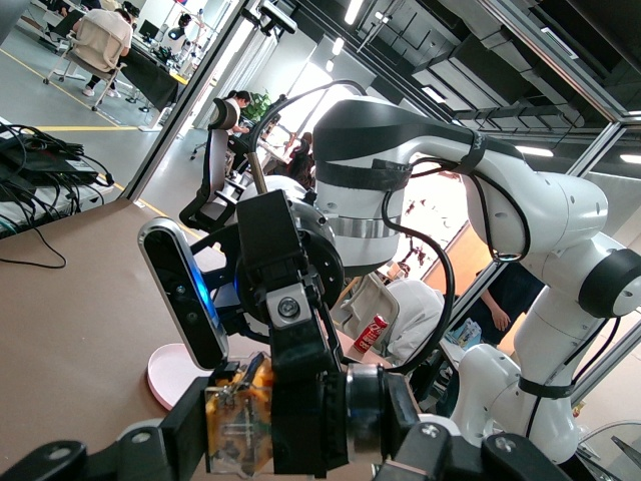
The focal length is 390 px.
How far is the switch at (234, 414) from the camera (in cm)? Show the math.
Physical size ≈ 2.2 cm
Endpoints: (205, 414), (270, 414)
Size in the image = 270 − 205 = 65 px
Distance = focal length × physical size ÷ size in the image = 390 × 2.2 ÷ 65 = 13.2 cm
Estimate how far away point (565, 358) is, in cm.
62.8
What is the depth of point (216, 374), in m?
0.14
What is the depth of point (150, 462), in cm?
9.7
